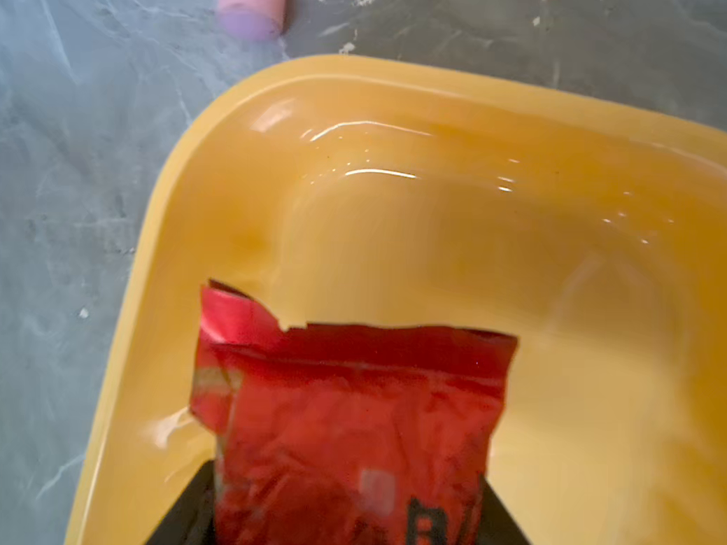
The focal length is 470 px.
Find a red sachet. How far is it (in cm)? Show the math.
Position in the image: (350, 415)
Opposite edges: (217, 458), (479, 504)
Size in pixels = √((479 − 217)² + (504 − 458)²) = 266 px
Actual size ≈ 4.0 cm
Distance = focal length × actual size ÷ size in pixels = 470 × 4.0 ÷ 266 = 7.1 cm
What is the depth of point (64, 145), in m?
0.217
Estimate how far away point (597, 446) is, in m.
0.146
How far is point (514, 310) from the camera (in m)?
0.154
